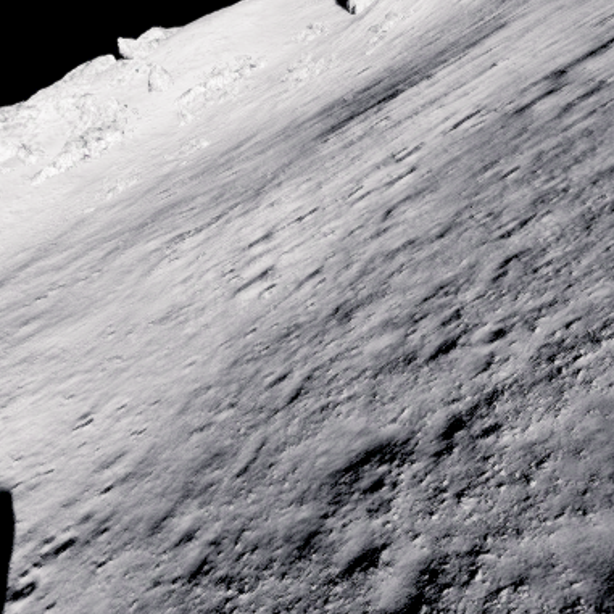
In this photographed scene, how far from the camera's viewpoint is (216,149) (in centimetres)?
4773

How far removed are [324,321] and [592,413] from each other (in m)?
7.17

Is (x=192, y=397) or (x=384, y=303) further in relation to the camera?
(x=192, y=397)

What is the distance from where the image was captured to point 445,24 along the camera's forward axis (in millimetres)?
44544

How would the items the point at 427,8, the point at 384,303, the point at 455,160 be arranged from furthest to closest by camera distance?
the point at 427,8
the point at 455,160
the point at 384,303

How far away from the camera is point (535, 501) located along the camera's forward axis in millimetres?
6120

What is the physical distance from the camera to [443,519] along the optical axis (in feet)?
21.6

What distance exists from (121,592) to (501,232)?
10.5 m

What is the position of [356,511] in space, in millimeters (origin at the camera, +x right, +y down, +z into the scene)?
(733, 3070, 7492)

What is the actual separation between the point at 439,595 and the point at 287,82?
5514 cm

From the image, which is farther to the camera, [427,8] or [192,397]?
[427,8]

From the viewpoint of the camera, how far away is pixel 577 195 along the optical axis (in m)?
11.0

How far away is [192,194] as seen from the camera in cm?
3492

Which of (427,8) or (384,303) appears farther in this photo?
(427,8)

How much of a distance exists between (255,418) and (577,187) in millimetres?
8055

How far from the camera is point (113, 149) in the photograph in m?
57.4

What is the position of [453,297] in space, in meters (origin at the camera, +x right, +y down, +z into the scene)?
(2.84, -0.13, 10.67)

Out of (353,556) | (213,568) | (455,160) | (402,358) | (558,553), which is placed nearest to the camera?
(558,553)

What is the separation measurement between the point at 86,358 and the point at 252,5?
6957cm

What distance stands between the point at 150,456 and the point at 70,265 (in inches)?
964

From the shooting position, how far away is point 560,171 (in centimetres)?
1218

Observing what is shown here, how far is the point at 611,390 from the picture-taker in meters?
6.84

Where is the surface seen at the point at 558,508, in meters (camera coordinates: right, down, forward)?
(2.81, 2.29, 5.90)
